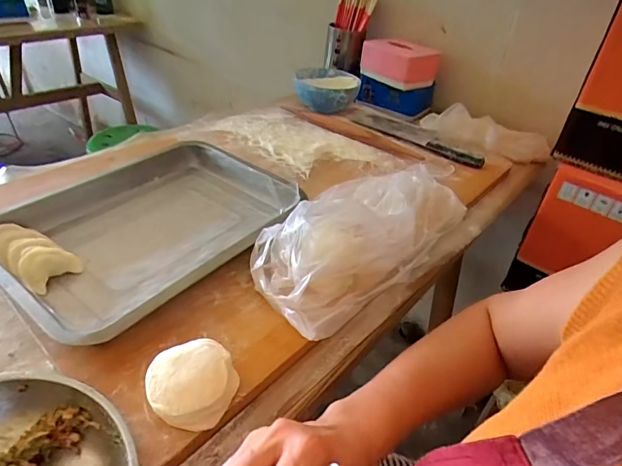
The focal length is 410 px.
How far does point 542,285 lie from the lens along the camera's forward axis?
0.365 m

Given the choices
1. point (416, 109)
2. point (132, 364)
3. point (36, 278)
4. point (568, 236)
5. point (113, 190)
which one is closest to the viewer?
point (132, 364)

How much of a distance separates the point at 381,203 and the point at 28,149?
2.333m

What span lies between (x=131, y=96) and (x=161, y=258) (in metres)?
1.607

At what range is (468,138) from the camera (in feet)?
2.660

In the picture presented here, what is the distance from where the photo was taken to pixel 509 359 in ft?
1.320

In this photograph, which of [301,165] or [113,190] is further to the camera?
[301,165]

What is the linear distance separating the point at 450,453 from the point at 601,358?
4.06 inches

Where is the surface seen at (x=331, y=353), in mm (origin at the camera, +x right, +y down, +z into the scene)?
(22, 127, 436)

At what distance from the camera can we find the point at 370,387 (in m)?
0.358

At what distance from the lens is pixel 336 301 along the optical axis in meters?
0.457

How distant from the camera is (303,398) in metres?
0.390

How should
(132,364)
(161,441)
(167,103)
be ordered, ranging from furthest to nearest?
(167,103) → (132,364) → (161,441)

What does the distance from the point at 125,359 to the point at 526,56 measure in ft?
3.003

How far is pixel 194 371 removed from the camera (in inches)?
13.11

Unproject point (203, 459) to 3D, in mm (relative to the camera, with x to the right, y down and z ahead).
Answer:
(-88, 186, 341)

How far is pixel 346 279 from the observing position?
47.4cm

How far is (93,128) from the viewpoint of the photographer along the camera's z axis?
2.175 metres

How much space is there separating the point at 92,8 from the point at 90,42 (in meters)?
0.188

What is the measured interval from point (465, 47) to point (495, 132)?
185 mm

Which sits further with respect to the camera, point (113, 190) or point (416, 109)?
point (416, 109)

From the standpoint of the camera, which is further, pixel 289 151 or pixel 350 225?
pixel 289 151

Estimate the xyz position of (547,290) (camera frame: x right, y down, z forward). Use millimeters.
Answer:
(203, 50, 356)
